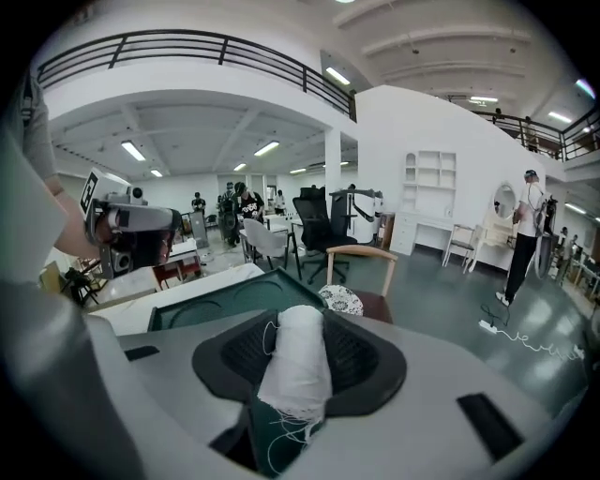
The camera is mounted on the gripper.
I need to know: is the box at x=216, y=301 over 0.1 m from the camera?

Yes.

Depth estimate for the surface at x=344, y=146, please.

The surface at x=344, y=146 is at a depth of 3.71 m.

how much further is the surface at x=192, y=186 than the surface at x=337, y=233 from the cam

Depth-wise, the surface at x=192, y=186 exceeds the surface at x=337, y=233 by 2.82 m.

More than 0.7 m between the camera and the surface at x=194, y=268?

Yes.

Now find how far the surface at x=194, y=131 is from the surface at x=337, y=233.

The distance from the surface at x=337, y=233 to the surface at x=194, y=131 is 3.44 m.

